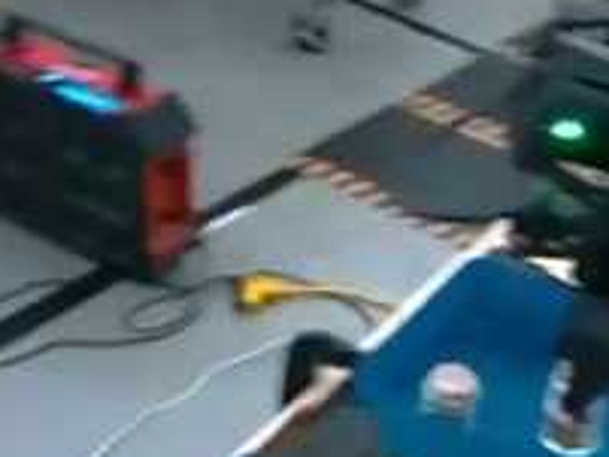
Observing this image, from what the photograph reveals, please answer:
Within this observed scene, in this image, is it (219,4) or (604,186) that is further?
(219,4)

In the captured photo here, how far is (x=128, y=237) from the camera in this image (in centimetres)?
218.2

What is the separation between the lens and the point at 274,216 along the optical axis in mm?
2478

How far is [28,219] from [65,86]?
362 mm

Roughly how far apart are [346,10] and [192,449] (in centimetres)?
215.5

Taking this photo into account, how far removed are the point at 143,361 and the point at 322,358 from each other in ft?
4.396

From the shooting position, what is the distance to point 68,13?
3.384m

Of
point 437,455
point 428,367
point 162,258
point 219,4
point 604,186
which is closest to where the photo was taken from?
point 604,186

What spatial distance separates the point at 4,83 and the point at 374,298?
2.849 ft

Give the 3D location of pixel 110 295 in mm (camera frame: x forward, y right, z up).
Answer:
(2205, -390, -143)

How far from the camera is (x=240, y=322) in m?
2.141

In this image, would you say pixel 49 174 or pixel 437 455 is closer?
pixel 437 455

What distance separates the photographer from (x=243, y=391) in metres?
1.965

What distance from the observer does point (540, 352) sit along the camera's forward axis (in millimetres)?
784

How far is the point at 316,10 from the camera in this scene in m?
3.285

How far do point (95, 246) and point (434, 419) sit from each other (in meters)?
1.690

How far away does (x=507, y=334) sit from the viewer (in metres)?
0.796

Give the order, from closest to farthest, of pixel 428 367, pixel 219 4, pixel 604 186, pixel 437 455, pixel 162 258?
pixel 604 186 → pixel 437 455 → pixel 428 367 → pixel 162 258 → pixel 219 4

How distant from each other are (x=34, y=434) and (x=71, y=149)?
0.597 metres

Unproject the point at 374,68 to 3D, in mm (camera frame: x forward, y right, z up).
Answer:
(3216, 235, 515)

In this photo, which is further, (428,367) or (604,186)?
(428,367)

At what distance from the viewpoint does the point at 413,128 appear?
2896mm

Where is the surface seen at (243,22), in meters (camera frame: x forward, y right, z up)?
(3.454, -0.181, 0.687)
